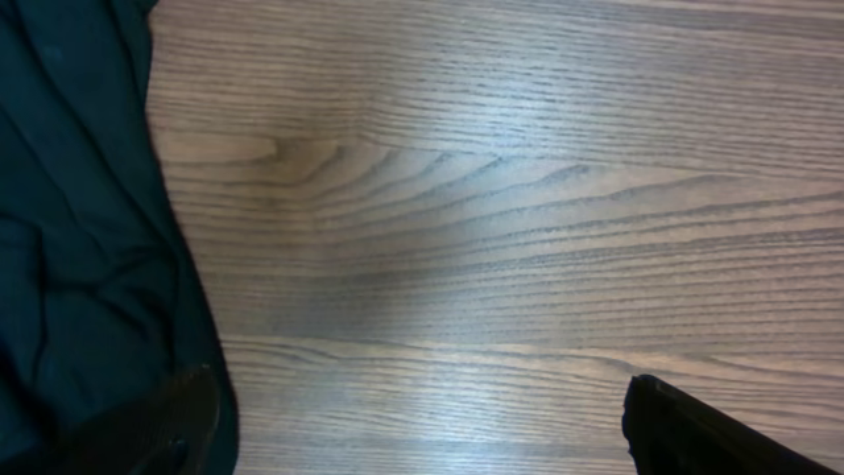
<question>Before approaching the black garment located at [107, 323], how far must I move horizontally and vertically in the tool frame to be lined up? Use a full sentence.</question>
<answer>The in-plane displacement from the gripper axis to the black garment located at [107, 323] amounts to 0.189 m left and 0.086 m down.</answer>
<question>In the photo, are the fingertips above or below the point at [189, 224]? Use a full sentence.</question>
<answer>In the photo, the fingertips are below the point at [189, 224].</answer>
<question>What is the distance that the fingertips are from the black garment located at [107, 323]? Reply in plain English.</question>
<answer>Straight-line range from the fingertips to the black garment located at [107, 323]: 0.247 m.</answer>
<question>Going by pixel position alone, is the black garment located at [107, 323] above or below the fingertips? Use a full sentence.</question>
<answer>In the photo, the black garment located at [107, 323] is above the fingertips.</answer>
